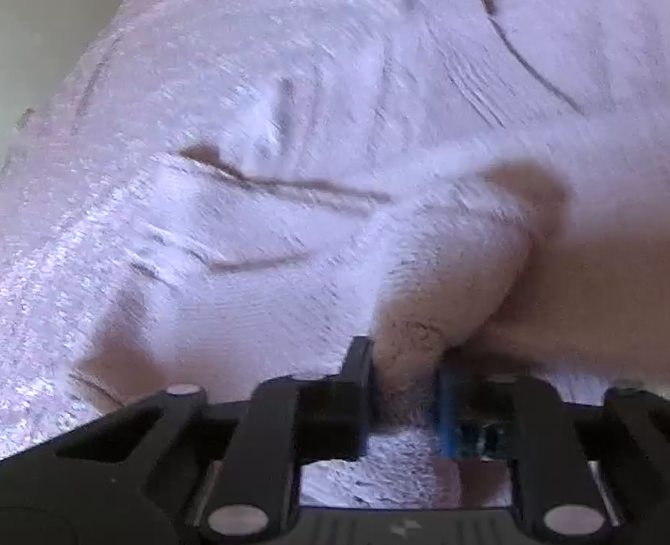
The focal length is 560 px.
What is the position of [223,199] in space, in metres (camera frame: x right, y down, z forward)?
(-0.061, -0.039, 0.306)

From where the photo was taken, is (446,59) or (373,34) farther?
(373,34)

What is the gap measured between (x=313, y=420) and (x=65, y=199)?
44.7 cm

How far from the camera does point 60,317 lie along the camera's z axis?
35.7 cm

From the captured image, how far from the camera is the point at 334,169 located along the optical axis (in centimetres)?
26.5

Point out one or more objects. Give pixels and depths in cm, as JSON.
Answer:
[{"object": "sweater", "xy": [332, 236], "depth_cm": 24.1}]

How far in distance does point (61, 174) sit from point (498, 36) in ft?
1.434

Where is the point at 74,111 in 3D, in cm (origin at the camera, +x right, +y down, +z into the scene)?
(-31.4, -18.0, 60.7)

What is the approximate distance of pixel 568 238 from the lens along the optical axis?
0.581ft

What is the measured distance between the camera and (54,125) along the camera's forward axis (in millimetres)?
634

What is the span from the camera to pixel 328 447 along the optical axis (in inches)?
3.88

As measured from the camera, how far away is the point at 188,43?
498 mm

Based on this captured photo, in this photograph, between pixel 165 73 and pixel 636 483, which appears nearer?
pixel 636 483

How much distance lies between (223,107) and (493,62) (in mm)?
198

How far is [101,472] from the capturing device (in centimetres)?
6.6

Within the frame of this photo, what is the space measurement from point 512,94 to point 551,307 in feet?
0.348

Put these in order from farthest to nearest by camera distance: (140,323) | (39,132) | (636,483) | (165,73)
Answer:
(39,132)
(165,73)
(140,323)
(636,483)

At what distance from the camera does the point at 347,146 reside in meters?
0.268
